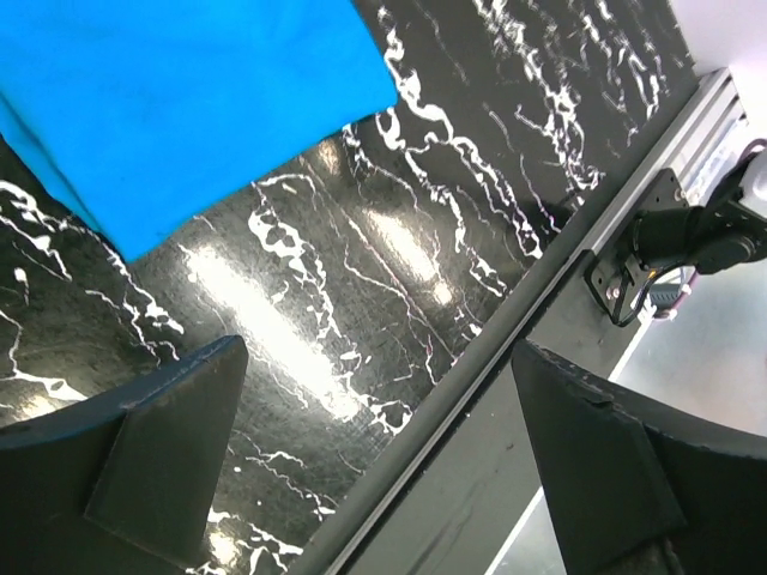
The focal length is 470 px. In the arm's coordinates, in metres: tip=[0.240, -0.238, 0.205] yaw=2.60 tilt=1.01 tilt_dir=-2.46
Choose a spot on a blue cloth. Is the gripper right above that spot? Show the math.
Blue cloth: at (145, 108)
Going straight down, the gripper lands at: (242, 332)
Error right in the image ≈ -0.066 m
Error up in the image ≈ 0.126 m
Image right, in the arm's axes = (cos(yaw), sin(yaw)) = (cos(2.60), sin(2.60)) = (-0.857, 0.516)
Image up, in the arm's axes = (-sin(yaw), cos(yaw)) = (-0.516, -0.857)
Move = error right × image right + error up × image up = -0.066 × (-0.857, 0.516) + 0.126 × (-0.516, -0.857) = (-0.008, -0.142) m
Goal = tip + move = (0.240, -0.238) + (-0.008, -0.142) = (0.232, -0.380) m
Length of the move = √((-0.008)² + (-0.142)²) = 0.142 m
Lined up (within 0.02 m)? 0.142 ≥ 0.02, so no
